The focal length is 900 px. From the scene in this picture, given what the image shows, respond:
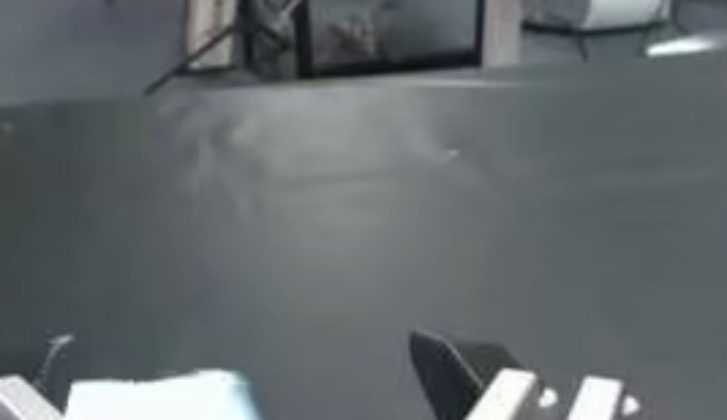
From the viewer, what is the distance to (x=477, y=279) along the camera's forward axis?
424 mm

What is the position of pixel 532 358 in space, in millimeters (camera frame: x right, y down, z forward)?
(65, 58, 380)

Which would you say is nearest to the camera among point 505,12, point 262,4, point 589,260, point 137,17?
point 589,260

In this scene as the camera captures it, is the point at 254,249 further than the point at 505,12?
No

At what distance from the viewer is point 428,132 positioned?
545mm

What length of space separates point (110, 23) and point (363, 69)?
3.456ft

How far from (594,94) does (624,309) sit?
0.213m

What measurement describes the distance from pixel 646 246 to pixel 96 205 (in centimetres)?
27.8

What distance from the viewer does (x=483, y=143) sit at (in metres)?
0.532

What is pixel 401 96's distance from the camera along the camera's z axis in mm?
586

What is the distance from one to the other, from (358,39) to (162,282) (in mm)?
2471

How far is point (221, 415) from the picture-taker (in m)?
0.347

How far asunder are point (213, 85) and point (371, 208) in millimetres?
2120

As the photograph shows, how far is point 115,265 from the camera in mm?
431

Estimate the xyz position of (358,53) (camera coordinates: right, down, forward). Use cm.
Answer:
(-2.4, -47.9, 274.9)

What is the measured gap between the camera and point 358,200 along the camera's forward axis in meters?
0.480

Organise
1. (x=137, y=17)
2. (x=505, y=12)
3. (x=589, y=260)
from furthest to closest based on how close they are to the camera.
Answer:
1. (x=137, y=17)
2. (x=505, y=12)
3. (x=589, y=260)

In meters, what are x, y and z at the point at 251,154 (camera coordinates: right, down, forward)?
(-0.067, -0.033, 0.524)

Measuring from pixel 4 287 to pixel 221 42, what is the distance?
7.296 ft

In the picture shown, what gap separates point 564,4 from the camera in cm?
278.6

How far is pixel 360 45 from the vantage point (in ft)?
9.146

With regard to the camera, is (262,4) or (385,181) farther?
(262,4)

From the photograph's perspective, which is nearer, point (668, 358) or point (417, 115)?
point (668, 358)
